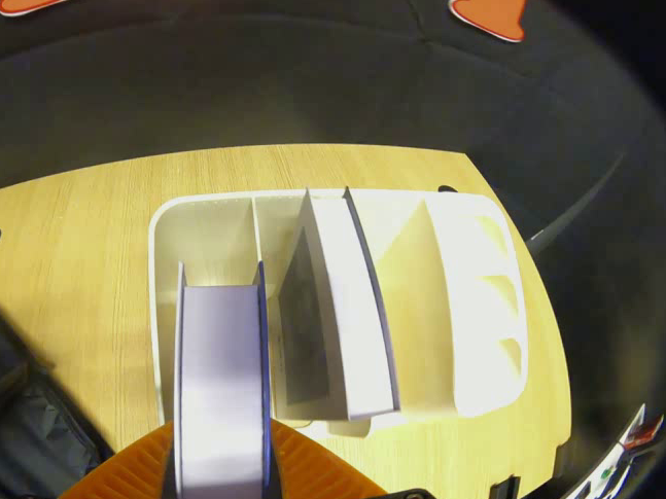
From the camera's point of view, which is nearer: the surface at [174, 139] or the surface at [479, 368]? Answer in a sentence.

For the surface at [174, 139] versus the surface at [479, 368], closer to the camera is the surface at [479, 368].

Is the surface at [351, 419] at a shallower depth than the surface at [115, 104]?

Yes

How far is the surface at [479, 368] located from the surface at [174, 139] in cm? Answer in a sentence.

Between the surface at [479, 368] and the surface at [174, 139], the distance is 56.3 cm.

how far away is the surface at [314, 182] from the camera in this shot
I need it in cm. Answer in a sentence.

The camera sees the surface at [314, 182] at a depth of 54.8 cm.

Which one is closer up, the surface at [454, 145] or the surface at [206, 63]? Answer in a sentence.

For the surface at [454, 145] versus the surface at [206, 63], closer to the camera is the surface at [206, 63].

